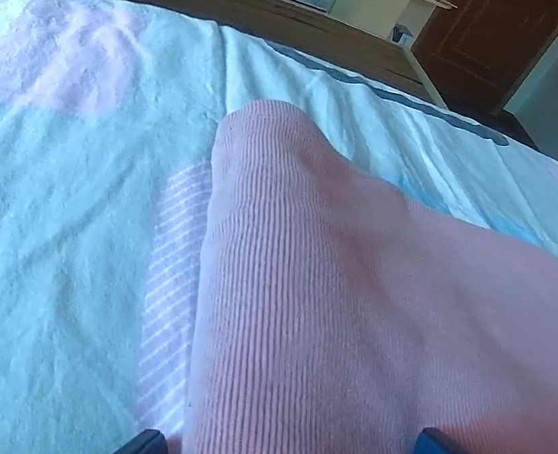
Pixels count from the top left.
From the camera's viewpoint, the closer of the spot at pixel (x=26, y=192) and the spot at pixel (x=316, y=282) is the spot at pixel (x=316, y=282).
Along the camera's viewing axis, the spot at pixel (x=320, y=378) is 13.3 centimetres out.
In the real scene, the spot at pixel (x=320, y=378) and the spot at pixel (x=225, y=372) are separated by 2.6 centimetres, point to point.
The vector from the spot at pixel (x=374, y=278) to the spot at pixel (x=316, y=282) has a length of 3.3 centimetres.
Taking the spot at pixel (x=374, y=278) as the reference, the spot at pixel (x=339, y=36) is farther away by 147.0 centimetres.
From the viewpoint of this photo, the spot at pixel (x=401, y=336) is 16.0 centimetres away.
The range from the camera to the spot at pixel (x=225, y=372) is 12.6 centimetres.
